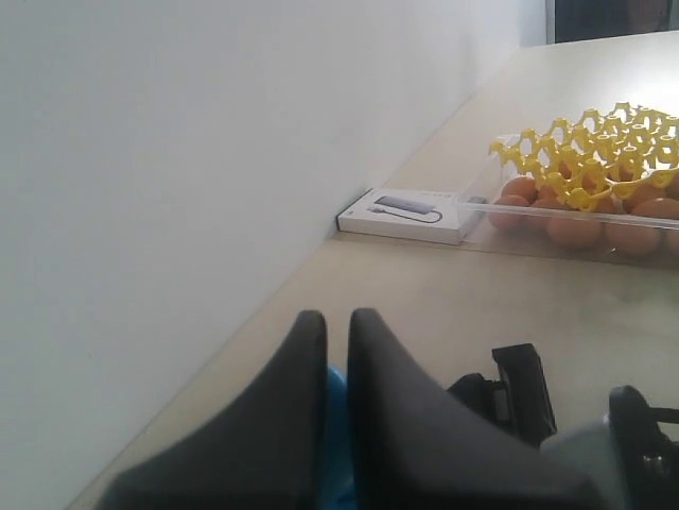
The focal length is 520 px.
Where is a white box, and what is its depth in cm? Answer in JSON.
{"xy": [416, 215], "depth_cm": 64.7}
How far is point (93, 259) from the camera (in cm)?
39.2
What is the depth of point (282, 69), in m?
0.55
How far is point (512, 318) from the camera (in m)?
0.49
